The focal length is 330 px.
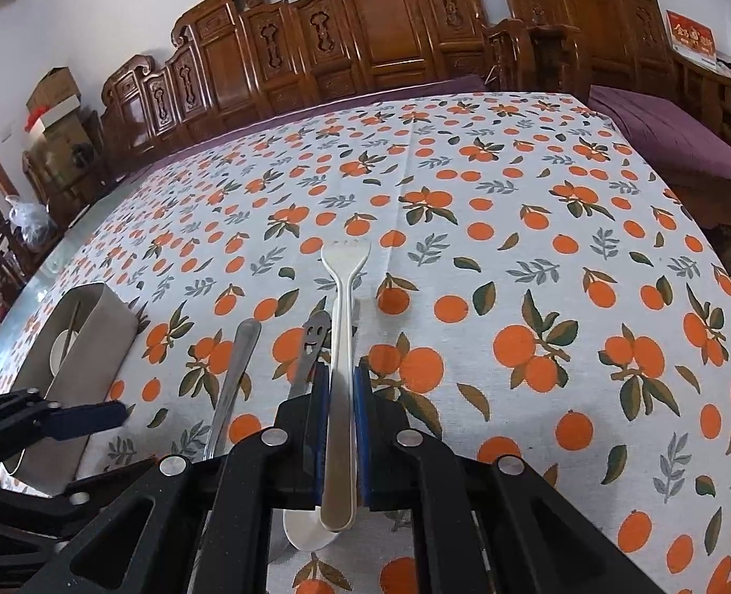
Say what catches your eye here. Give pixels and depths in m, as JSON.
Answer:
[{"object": "tabletop", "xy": [528, 158], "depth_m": 0.294}, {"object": "white utensil", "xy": [339, 360], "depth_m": 0.129}]

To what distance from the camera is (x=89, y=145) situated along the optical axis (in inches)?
49.53

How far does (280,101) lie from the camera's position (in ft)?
3.694

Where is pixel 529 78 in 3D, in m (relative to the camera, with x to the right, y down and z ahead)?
(0.334, -0.426, 0.481)

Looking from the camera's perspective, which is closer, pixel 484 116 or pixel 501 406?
pixel 501 406

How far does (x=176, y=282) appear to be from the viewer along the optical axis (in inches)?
11.57

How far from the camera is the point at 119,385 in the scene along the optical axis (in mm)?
217

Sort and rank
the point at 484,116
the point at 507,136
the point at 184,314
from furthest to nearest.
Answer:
the point at 484,116 → the point at 507,136 → the point at 184,314

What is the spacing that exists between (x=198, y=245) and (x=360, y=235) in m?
0.196

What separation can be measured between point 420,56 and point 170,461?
1255mm

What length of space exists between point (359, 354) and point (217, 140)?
135.1 cm

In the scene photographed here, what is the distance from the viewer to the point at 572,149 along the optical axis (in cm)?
29.2

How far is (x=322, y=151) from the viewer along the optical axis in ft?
1.377

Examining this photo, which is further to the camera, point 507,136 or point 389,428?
point 507,136

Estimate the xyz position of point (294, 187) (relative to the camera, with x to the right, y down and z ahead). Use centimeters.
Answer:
(-8.2, -12.8, 36.2)

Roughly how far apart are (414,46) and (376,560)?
1284 millimetres

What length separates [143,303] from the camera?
28.8 cm

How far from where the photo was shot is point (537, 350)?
0.530 ft
